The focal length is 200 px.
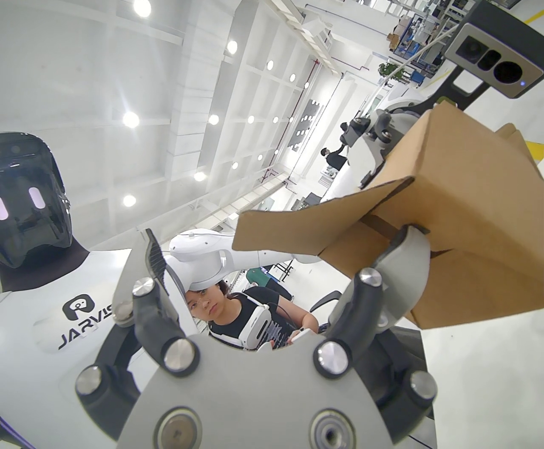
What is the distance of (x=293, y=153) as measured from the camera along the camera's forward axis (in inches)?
240.77

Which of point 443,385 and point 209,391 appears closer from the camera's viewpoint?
point 209,391

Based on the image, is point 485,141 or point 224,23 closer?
point 485,141

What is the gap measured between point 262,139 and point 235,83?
1819mm

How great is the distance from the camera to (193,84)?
3.634 metres

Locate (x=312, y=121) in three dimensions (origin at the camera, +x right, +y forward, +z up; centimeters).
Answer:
(122.0, 563.1, 255.7)

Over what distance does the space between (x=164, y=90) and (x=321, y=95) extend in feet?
12.644

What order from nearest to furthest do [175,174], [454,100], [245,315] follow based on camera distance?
1. [454,100]
2. [245,315]
3. [175,174]

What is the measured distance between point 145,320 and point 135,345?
0.067ft

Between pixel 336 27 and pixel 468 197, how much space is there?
4.661 metres

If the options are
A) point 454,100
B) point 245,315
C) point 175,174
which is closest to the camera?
point 454,100

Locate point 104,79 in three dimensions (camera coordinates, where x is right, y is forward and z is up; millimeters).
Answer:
(-2354, 2695, 1907)

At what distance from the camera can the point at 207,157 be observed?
185.63 inches

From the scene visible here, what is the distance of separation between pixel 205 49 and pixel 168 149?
1.965 meters

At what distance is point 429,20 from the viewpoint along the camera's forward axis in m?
2.216

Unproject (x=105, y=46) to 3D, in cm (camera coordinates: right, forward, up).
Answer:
(-221.0, 248.1, 224.6)

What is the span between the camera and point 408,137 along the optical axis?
11.4 centimetres

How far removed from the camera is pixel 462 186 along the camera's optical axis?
0.076 metres

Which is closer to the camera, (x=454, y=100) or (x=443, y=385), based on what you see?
(x=454, y=100)

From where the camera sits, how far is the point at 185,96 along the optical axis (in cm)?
364.2

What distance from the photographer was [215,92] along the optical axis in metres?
4.194

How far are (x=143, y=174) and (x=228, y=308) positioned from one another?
4099 mm

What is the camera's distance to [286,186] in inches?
241.08
